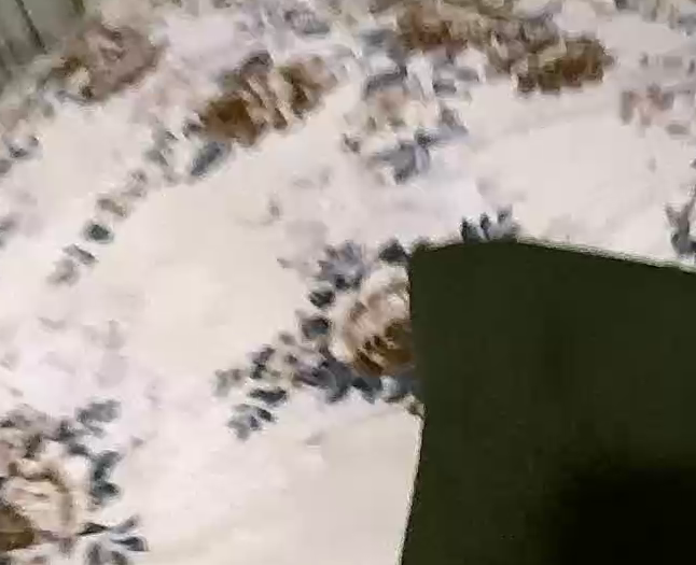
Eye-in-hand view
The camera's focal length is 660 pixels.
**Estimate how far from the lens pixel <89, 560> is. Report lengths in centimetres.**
Estimated at 41.0 cm.

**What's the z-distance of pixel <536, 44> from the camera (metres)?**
Depth: 0.718 m.

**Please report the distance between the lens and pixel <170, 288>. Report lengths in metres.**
0.560 m from the camera.

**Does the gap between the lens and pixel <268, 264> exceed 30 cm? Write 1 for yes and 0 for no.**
1

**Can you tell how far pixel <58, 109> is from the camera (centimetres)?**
Close to 86.0 cm.

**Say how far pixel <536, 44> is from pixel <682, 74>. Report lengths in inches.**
~6.7 in

